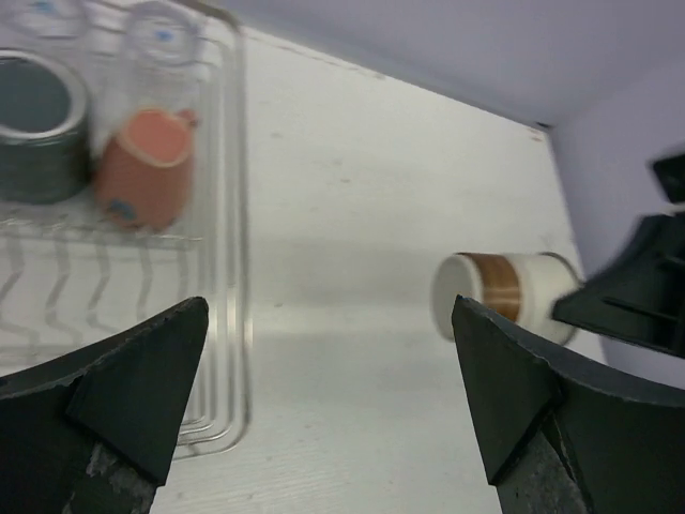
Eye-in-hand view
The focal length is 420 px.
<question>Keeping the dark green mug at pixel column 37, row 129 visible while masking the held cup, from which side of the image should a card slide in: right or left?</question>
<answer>right</answer>
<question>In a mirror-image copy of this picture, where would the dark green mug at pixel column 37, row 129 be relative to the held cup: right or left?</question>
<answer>right</answer>
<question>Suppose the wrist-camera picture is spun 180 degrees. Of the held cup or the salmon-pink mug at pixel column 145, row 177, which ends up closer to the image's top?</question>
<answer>the held cup</answer>
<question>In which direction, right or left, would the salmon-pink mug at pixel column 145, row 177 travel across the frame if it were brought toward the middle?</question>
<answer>right</answer>
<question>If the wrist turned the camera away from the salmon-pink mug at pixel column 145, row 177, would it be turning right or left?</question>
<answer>right</answer>
